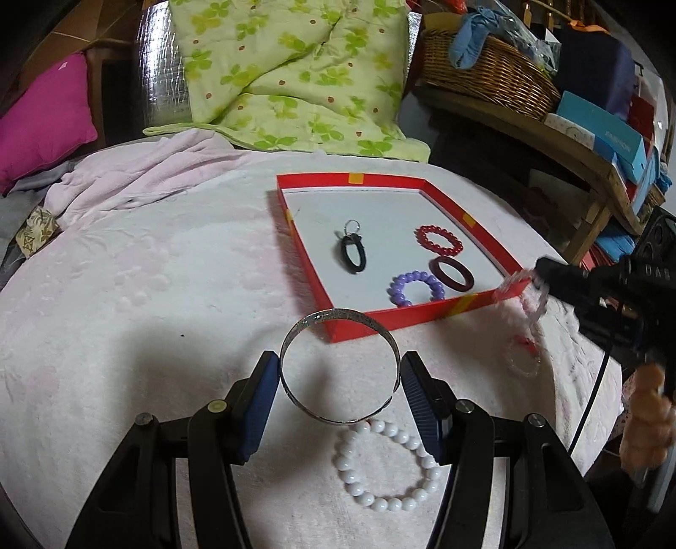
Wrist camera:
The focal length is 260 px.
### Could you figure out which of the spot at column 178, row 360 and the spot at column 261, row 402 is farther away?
The spot at column 178, row 360

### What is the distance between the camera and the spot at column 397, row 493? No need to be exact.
12 cm

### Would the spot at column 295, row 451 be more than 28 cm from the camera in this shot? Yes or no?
No

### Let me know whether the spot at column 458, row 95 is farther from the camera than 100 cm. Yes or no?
No

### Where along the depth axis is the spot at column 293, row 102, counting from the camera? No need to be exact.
61 cm

